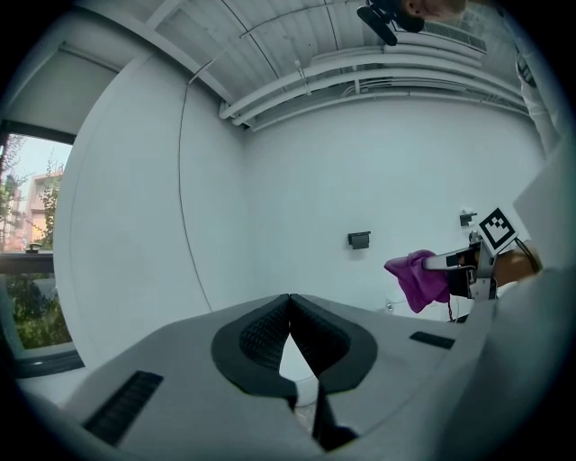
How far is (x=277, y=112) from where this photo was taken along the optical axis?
148.1 cm

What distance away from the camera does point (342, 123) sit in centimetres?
118.6

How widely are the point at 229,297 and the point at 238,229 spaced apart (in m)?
0.689

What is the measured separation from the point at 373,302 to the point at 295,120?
215.3 cm

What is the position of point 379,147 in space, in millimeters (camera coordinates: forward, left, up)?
(1058, -896, 800)

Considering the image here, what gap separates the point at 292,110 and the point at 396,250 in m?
1.876

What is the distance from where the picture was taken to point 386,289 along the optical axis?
39.97 inches

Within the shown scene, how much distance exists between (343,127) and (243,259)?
5.821 feet

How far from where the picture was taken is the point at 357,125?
112.7cm

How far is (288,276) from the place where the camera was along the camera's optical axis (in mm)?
1367

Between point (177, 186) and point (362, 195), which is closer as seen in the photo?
point (177, 186)

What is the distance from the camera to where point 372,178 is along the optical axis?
1093 millimetres

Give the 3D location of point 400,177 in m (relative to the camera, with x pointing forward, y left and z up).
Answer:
(0.994, -1.034, 0.471)

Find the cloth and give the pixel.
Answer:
(418,280)

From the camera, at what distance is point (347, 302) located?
114.1cm

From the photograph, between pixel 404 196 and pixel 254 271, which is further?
pixel 254 271

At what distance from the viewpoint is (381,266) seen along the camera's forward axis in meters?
1.048

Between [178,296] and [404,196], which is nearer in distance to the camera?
[178,296]
